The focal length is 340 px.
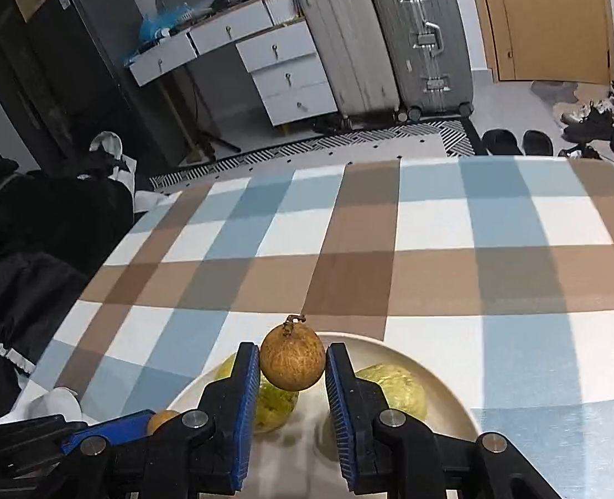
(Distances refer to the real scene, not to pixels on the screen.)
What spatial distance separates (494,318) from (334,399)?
0.498 ft

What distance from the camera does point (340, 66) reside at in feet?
4.517

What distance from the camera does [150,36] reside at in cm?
148.7

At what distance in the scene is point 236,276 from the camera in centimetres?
30.5

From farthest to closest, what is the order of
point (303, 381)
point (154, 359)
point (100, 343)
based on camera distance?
point (100, 343) → point (154, 359) → point (303, 381)

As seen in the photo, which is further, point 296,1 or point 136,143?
point 136,143

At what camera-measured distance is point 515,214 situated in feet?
0.826

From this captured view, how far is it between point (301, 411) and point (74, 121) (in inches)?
95.35

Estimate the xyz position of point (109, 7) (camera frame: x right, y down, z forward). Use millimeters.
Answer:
(-1160, -1510, 1409)

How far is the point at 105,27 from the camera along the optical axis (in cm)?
140.2

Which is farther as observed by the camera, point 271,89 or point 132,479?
point 271,89

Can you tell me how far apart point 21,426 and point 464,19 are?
2191 mm

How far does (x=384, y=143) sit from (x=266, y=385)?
138.3cm

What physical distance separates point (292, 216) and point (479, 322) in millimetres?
213

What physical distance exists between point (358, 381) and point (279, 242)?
23.7cm

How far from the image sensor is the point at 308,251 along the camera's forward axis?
11.77 inches

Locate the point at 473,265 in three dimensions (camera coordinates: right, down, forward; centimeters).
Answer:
(12.3, 1.0, 23.0)

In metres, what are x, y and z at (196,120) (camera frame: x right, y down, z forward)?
(-0.738, -0.891, 2.114)

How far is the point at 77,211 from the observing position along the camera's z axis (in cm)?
58.8

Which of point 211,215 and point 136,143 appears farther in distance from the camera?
point 136,143

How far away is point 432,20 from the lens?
1104 mm

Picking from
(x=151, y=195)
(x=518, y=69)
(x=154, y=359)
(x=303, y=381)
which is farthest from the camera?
(x=518, y=69)

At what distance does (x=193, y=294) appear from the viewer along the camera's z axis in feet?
1.008
